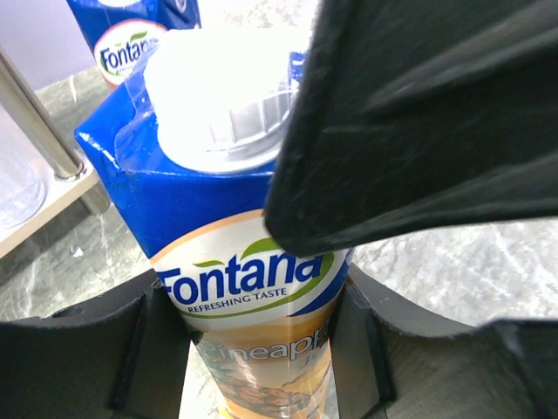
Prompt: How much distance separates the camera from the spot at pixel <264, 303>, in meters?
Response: Approximately 0.089 m

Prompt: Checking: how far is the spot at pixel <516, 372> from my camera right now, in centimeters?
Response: Approximately 3.4 cm

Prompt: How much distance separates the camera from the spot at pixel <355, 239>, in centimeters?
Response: Approximately 6.5 cm

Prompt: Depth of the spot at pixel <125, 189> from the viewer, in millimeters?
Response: Approximately 71 mm

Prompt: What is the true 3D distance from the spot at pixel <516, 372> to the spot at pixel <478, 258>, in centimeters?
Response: Approximately 38.2 cm

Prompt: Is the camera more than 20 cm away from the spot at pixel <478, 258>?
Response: Yes

